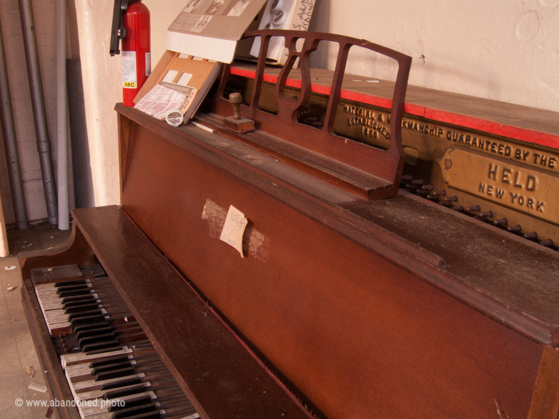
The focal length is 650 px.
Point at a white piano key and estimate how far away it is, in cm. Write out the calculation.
Position in the image: (102, 393)
Edge pixels: (75, 397), (150, 383)
Size in pixels = sqrt((150 - 75)**2 + (397 - 383)**2) = 76 px
Physical size ~ 15.1 cm
Distance = focal length * physical size / size in pixels = 650 * 15.1 / 76 = 129.1 cm
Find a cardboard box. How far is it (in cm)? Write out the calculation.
Position in the image: (177, 85)
Edge pixels: (136, 108), (216, 62)
Size in pixels = sqrt((216 - 136)**2 + (108 - 62)**2) = 92 px
Physical size ~ 22.3 cm
Distance = focal length * physical size / size in pixels = 650 * 22.3 / 92 = 157.6 cm
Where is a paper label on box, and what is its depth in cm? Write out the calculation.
Position in the image: (166, 100)
Edge pixels: (134, 107), (195, 94)
Size in pixels = sqrt((195 - 134)**2 + (107 - 94)**2) = 62 px
Physical size ~ 15.0 cm
Distance = focal length * physical size / size in pixels = 650 * 15.0 / 62 = 157.3 cm
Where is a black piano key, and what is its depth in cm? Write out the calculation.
Position in the image: (124, 391)
Edge pixels: (102, 396), (146, 387)
Size in pixels = sqrt((146 - 102)**2 + (396 - 387)**2) = 45 px
Physical size ~ 8.9 cm
Distance = focal length * physical size / size in pixels = 650 * 8.9 / 45 = 128.6 cm
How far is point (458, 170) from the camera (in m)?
1.096
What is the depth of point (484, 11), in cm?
124.8
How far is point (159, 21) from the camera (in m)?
2.298
